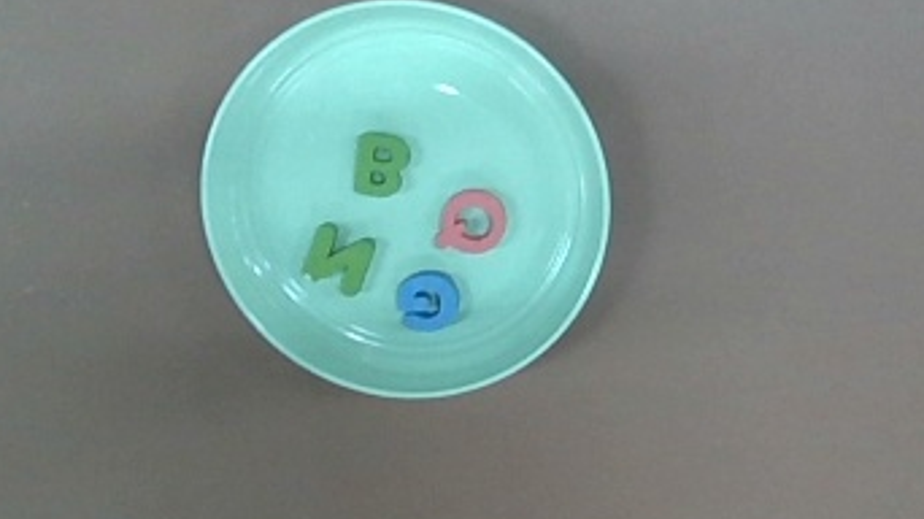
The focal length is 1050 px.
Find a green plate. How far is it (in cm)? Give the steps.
Pixel: (406, 168)
Endpoints: (203, 198), (609, 198)
Apparent size = 609 - 203 = 406 px
Physical size ≈ 19.6 cm
Depth = focal length × physical size / apparent size = 1050 × 19.6 / 406 = 50.7 cm
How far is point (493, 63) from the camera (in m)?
0.510
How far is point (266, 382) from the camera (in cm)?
55.9
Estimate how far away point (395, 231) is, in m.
0.536
